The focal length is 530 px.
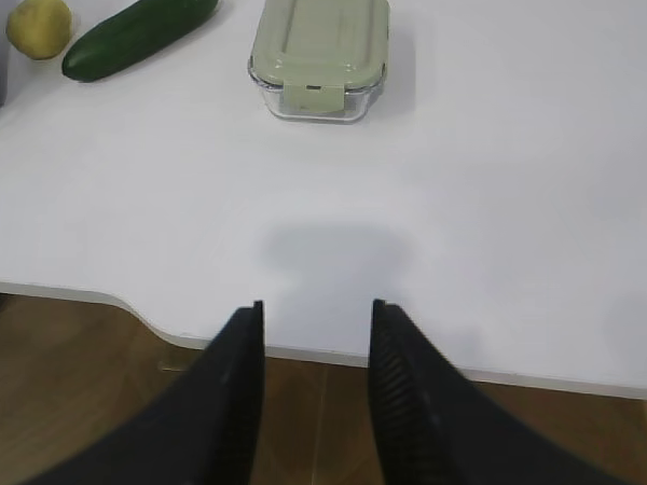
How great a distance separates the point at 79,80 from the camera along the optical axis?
18.09 inches

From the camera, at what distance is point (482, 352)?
12.96 inches

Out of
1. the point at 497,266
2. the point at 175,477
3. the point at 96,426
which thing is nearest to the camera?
the point at 175,477

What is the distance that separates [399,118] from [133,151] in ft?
0.72

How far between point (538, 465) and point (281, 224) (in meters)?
0.33

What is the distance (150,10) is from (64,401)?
951 millimetres

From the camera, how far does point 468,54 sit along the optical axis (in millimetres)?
493

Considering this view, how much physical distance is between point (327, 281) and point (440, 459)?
28.9 cm

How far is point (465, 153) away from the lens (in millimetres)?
422

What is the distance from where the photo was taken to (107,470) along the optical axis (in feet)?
0.21

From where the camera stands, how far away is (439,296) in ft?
1.15

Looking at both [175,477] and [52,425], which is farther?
[52,425]

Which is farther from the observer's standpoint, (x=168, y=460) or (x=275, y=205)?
(x=275, y=205)

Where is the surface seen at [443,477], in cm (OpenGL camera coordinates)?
(1.4, -2.8, -6.5)

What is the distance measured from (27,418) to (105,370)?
0.563 ft

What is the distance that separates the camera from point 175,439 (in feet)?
0.23

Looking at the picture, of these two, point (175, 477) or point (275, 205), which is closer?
point (175, 477)

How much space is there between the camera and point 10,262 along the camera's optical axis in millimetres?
365

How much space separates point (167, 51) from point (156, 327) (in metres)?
0.28

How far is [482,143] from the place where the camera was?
428 mm

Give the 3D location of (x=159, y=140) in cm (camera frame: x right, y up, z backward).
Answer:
(-13.4, 8.3, -43.0)

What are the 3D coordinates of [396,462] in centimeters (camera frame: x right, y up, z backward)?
(1.3, -3.9, -9.7)

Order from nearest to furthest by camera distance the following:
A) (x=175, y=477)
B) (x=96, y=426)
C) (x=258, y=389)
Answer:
(x=175, y=477), (x=258, y=389), (x=96, y=426)
